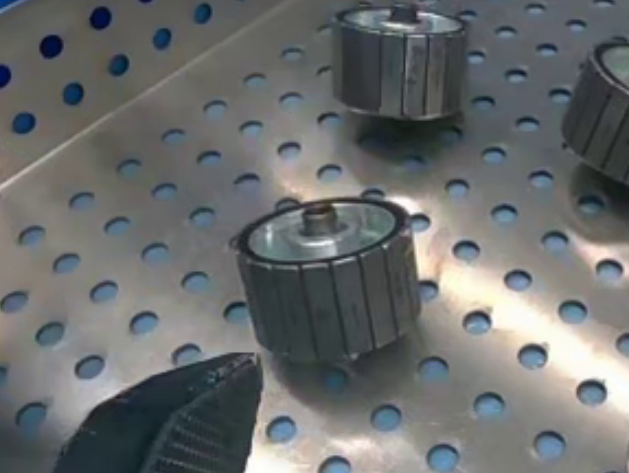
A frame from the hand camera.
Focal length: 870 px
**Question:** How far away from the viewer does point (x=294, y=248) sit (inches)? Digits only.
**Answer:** 7.4

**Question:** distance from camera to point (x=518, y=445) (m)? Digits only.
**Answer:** 0.177

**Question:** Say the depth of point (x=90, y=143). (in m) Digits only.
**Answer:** 0.265

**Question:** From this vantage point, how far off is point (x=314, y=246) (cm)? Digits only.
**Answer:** 18.7

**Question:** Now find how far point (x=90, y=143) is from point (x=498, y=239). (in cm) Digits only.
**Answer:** 12.3

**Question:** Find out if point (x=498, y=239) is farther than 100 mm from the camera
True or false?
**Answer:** True

